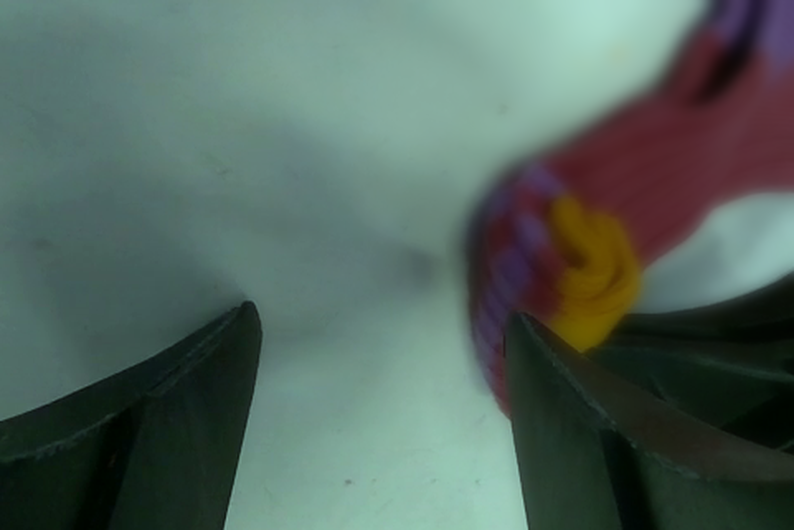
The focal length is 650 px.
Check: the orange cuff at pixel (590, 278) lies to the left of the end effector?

No.

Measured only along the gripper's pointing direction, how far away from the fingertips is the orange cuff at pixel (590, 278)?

20 mm.

